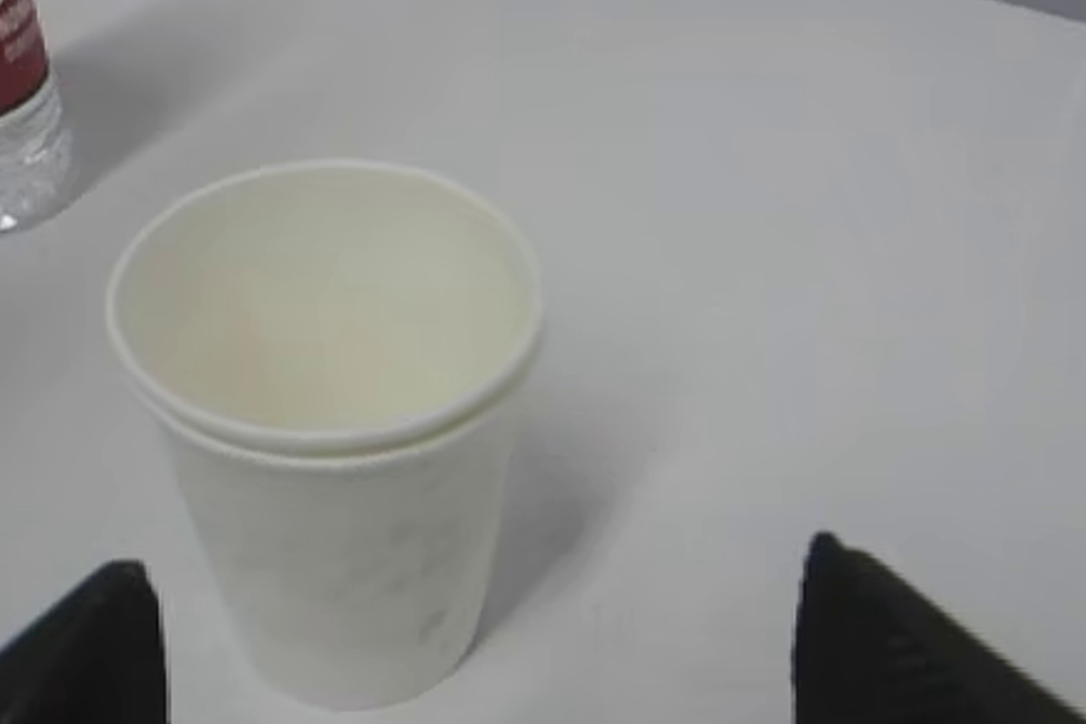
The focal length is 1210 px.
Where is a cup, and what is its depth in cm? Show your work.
Pixel: (326, 323)
Edge pixels: (265, 170), (471, 640)
Span in the image = sqrt((471 - 265)^2 + (640 - 170)^2) = 513 px
True span ≈ 10.2 cm
Distance = focal length * true span / span in the image = 1210 * 10.2 / 513 = 24.1 cm
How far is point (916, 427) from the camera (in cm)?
31.1
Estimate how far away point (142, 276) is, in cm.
20.8
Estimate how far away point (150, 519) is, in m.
0.283
